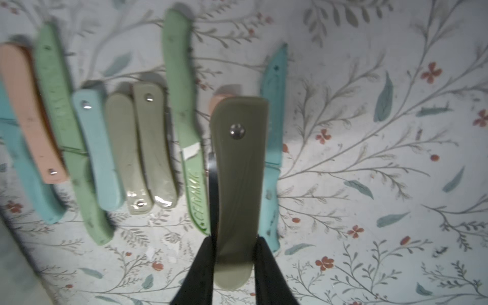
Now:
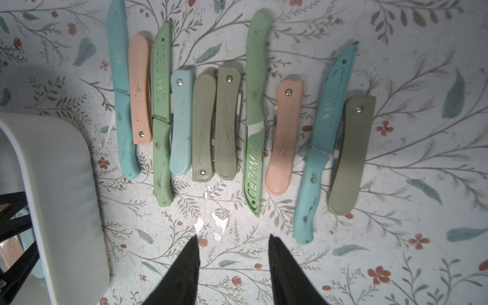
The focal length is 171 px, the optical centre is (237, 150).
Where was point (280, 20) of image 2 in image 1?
[201, 20]
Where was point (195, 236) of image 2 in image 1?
[149, 263]
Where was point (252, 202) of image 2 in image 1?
[201, 224]
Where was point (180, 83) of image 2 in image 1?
[87, 106]
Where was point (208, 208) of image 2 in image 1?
[157, 235]
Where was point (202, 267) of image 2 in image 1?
[162, 288]
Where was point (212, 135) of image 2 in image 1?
[142, 164]
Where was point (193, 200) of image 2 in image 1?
[137, 229]
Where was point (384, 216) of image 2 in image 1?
[326, 215]
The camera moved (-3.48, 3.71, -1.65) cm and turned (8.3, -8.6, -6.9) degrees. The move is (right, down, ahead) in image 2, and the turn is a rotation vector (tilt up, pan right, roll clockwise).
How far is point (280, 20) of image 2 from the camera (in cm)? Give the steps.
Same point in image 1: (201, 20)
Lens distortion: small, but non-square pixels can throw off triangulation
Depth: about 14.9 cm
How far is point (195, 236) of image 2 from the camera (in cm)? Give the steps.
Same point in image 1: (149, 263)
Lens distortion: small, but non-square pixels can throw off triangulation
Depth: about 19.7 cm
